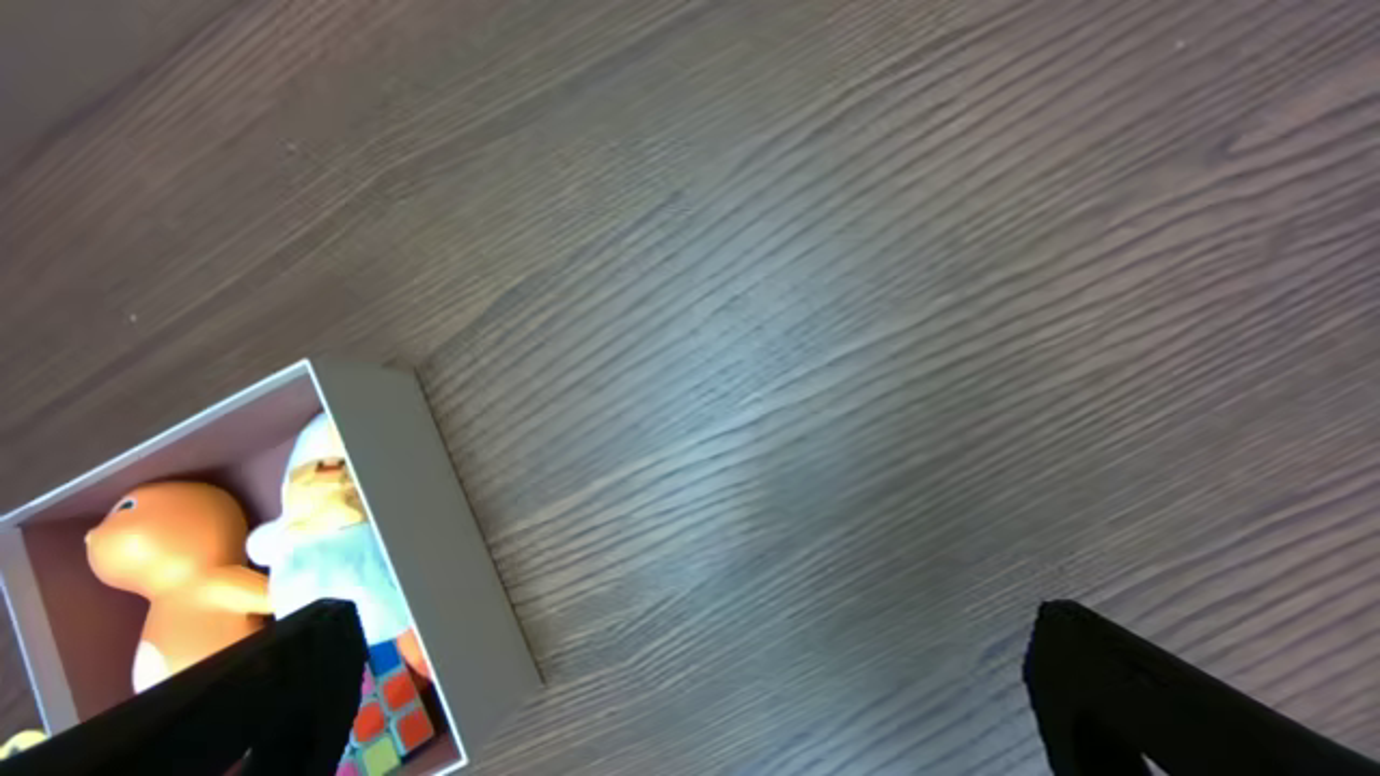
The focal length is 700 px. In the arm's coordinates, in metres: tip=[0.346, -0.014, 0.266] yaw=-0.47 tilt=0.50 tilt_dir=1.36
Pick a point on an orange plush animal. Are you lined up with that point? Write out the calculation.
Orange plush animal: pixel (164, 546)
Going straight down, the gripper lands at: (758, 480)
Gap right in the image ≈ -0.305 m
Gap up in the image ≈ -0.036 m
Image right, in the arm's axes = (cos(yaw), sin(yaw)) = (cos(-0.47), sin(-0.47)) = (0.892, -0.453)
Image up, in the arm's axes = (-sin(yaw), cos(yaw)) = (0.453, 0.892)
Move = gap right × image right + gap up × image up = -0.305 × (0.892, -0.453) + (-0.036) × (0.453, 0.892) = (-0.288, 0.106) m
Target = tip + move = (0.346, -0.014) + (-0.288, 0.106) = (0.058, 0.092) m
Length of the move = √((-0.288)² + 0.106²) = 0.307 m
Lined up (within 0.02 m)? 0.307 ≥ 0.02, so no
